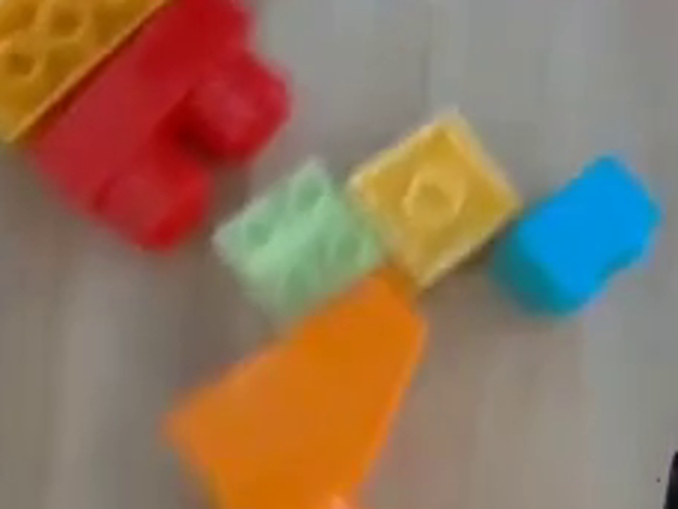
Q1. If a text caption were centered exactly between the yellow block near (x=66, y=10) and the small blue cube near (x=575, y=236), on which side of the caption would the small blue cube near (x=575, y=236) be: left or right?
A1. Right

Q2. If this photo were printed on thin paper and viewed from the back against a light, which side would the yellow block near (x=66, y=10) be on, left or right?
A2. Right

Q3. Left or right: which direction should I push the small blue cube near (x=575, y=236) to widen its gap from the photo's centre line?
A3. Right

